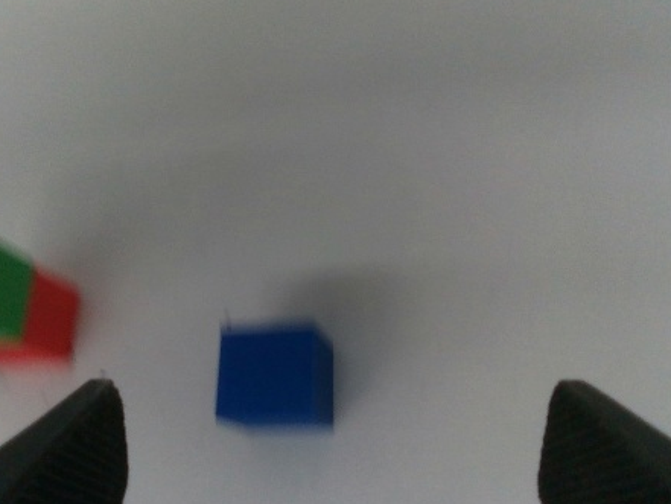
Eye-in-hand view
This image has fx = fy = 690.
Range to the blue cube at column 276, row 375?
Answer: 33.4 cm.
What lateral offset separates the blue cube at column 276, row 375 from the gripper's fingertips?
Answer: 1.7 cm to the left.
